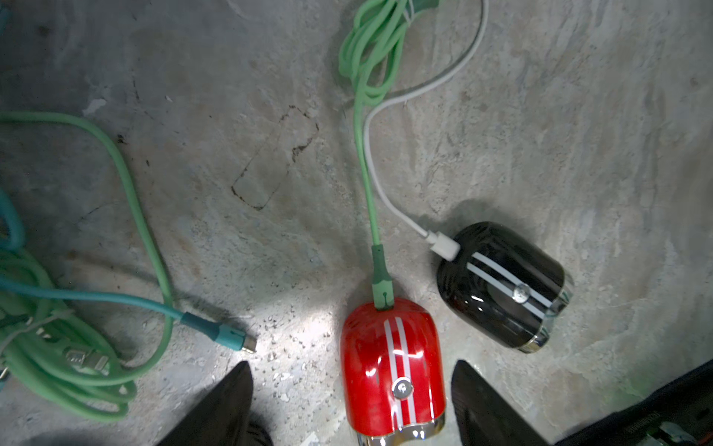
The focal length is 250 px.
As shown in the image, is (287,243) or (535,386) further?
(535,386)

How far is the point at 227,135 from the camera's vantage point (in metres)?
0.13

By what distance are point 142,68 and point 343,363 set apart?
0.17m

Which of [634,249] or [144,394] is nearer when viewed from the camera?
[144,394]

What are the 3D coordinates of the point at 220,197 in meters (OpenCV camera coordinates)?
(-0.069, -0.015, 0.131)

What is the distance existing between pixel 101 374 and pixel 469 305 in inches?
7.42

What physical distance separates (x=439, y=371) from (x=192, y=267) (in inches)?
5.60

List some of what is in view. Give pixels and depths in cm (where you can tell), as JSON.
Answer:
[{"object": "pale green rubbery cable", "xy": [360, 134]}, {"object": "grey stone-patterned table", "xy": [578, 134], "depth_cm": 17.0}, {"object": "thin white cable", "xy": [385, 200]}, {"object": "teal cable", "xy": [231, 340]}]

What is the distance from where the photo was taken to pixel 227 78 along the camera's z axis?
0.414ft

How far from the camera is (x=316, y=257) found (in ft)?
0.47

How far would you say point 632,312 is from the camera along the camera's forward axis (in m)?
0.20

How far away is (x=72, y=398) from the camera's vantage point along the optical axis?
11.1 centimetres

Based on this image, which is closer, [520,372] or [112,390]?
[112,390]

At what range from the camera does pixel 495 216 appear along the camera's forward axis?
0.16 meters

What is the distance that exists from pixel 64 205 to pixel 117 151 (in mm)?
35

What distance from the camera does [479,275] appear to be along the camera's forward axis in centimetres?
13.4

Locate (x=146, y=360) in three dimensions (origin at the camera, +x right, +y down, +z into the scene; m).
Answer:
(-0.109, 0.066, 0.132)

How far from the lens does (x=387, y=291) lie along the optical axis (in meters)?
0.13
